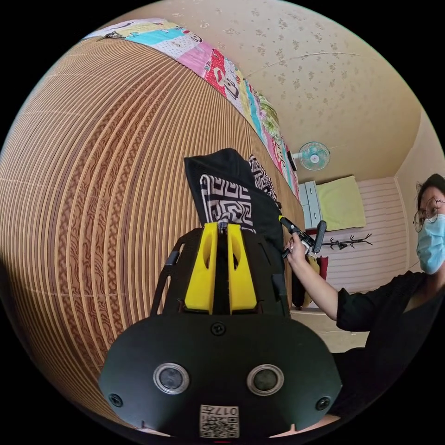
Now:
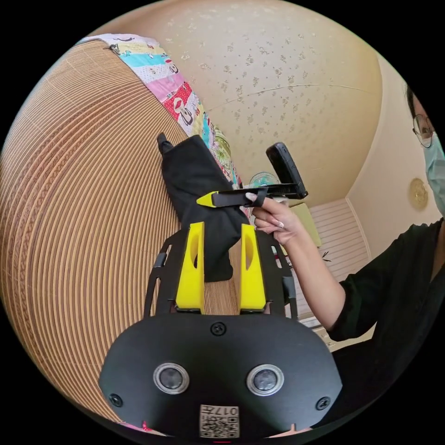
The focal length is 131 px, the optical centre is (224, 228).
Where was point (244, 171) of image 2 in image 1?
[292, 139]
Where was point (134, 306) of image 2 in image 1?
hidden
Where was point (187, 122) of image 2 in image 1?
[234, 94]
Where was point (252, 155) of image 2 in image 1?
[300, 122]
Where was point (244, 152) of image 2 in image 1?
[291, 119]
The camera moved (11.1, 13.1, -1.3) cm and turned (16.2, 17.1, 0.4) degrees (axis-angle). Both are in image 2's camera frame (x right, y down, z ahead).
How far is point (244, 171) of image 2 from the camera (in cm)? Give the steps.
Match in image 1: (292, 139)
Lens distortion: too large to triangulate
Estimated depth ≈ 196.7 cm
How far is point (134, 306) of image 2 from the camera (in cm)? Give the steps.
Match in image 1: hidden, so can't triangulate
Estimated depth ≈ 18.6 cm
